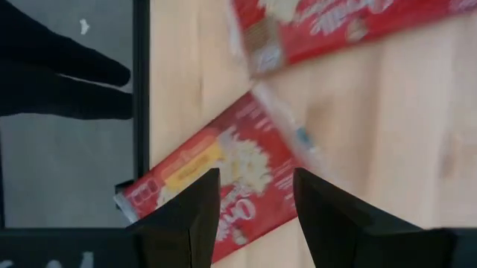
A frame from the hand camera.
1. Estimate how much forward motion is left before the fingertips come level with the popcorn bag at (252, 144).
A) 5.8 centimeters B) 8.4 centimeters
B
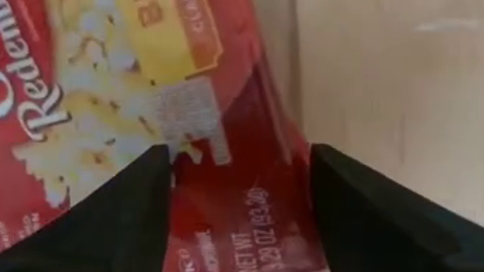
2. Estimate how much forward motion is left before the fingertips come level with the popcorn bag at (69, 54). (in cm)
1.2 centimeters
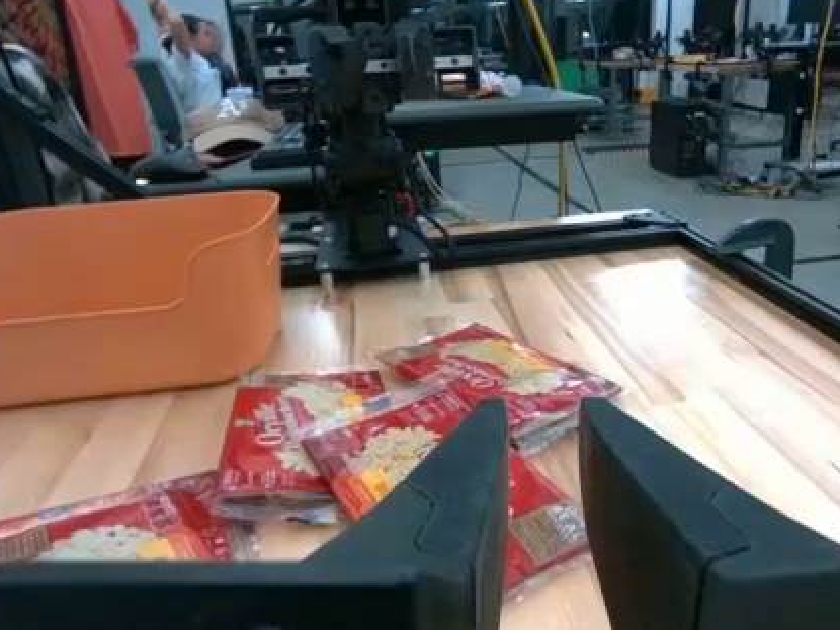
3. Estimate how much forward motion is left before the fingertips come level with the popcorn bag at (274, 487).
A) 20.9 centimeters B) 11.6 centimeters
A
